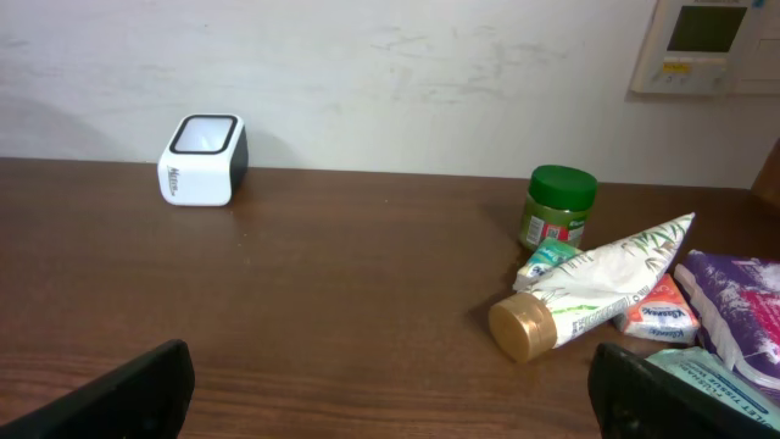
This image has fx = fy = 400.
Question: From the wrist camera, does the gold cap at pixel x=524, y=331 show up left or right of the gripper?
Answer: right

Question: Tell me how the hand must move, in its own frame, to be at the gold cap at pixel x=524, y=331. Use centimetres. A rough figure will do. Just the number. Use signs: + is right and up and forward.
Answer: [10, -12, 16]

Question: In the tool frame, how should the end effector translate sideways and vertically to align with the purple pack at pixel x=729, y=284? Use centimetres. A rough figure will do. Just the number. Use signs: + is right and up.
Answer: [27, -11]

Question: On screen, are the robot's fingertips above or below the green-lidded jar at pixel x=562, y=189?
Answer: below

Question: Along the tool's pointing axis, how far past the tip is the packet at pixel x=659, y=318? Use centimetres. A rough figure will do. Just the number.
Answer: 19

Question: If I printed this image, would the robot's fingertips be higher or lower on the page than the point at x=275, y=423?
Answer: higher

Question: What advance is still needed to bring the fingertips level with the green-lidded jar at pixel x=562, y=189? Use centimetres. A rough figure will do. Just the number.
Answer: 30

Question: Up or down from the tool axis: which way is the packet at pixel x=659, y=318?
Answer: down

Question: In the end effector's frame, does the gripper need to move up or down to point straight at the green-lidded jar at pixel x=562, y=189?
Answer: down

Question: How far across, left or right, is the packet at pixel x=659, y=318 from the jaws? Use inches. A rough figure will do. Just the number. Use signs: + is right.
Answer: 9

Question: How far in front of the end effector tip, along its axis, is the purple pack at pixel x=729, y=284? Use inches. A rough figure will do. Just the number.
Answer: 8

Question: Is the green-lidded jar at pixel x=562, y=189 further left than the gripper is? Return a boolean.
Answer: false

